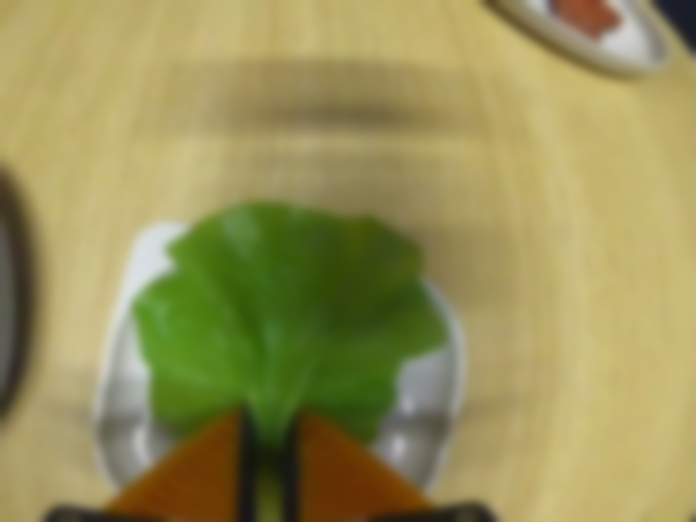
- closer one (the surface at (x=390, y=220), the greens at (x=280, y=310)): greens at (x=280, y=310)
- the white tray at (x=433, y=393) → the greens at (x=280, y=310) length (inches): 3
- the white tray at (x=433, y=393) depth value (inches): 6
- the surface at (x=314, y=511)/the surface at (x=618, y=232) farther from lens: surface at (x=618, y=232)
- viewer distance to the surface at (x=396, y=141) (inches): 8
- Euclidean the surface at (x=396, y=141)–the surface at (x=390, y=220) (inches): 2
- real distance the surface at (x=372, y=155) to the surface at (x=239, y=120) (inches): 3
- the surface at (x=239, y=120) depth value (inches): 7
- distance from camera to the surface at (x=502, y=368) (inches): 7
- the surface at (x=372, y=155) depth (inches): 8
